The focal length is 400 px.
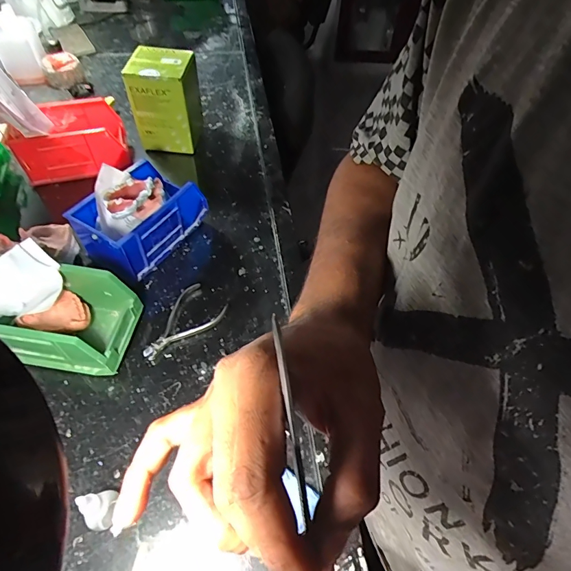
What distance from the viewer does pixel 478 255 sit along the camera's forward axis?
0.623ft

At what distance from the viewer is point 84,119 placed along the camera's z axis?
0.69 metres

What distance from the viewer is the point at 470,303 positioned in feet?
0.66

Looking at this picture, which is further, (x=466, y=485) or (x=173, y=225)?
(x=173, y=225)

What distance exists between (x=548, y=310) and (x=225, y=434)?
0.481 ft

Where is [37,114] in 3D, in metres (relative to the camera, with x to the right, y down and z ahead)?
(-0.410, -0.283, 0.663)

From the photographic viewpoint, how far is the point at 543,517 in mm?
184

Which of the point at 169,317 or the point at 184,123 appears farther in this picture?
the point at 184,123

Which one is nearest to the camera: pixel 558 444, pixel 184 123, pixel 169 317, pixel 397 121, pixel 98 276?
pixel 558 444

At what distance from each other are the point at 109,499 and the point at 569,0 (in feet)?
1.54

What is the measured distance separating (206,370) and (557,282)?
0.41 metres

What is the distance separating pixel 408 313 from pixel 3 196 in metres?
0.68

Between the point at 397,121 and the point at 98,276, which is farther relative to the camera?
the point at 98,276

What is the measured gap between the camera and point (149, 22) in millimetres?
1041

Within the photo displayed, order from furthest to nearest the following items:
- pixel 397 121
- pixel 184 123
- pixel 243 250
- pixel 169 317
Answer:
pixel 184 123
pixel 243 250
pixel 169 317
pixel 397 121

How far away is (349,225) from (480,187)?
0.13m

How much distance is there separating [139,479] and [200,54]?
0.96 metres

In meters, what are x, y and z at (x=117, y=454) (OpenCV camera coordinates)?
(-0.184, 0.185, 0.439)

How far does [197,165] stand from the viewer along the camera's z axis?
0.72 metres

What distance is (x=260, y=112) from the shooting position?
823 millimetres

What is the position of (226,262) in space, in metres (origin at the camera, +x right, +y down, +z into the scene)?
(-0.089, -0.034, 0.598)

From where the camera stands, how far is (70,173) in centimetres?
67.5

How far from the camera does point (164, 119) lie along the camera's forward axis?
0.68m
